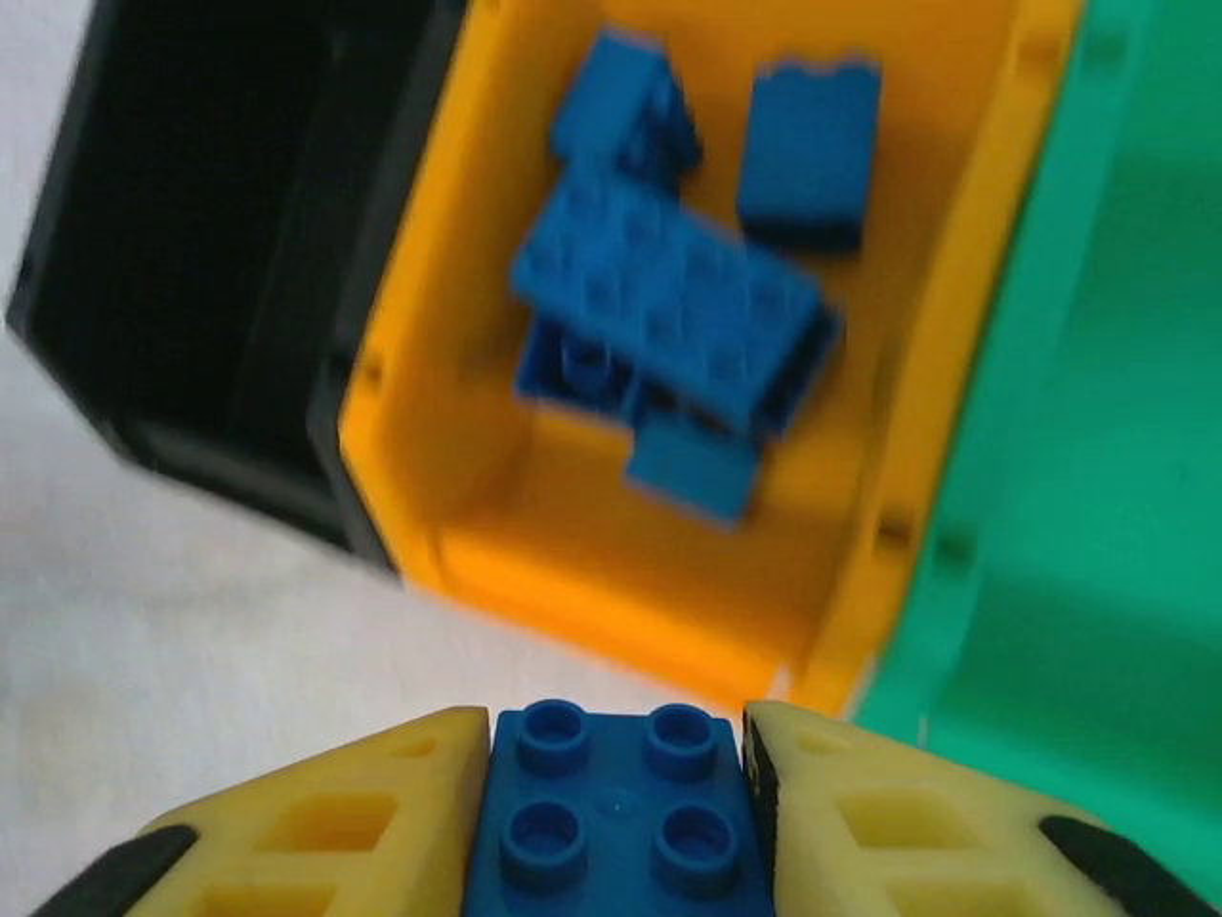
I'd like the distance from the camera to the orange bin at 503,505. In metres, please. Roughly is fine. approximately 0.23 metres
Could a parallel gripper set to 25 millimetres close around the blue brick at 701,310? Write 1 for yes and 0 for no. 0
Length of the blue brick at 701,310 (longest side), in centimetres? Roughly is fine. approximately 7 centimetres
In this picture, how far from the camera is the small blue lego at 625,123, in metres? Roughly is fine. approximately 0.18 metres
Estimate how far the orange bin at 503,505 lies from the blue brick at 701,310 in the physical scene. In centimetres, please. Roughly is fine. approximately 9 centimetres
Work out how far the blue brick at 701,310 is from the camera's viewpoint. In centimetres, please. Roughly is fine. approximately 17 centimetres
